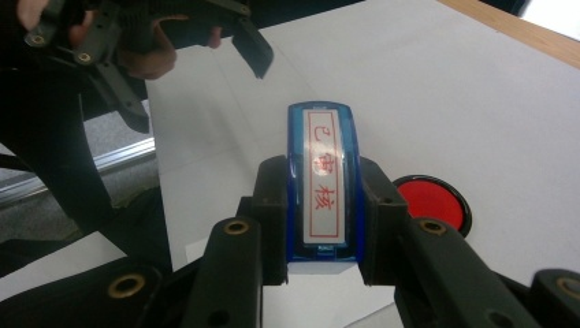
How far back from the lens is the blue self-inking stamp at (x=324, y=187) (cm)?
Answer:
8.9 cm.
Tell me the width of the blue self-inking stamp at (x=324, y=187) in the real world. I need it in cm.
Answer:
2.1 cm.
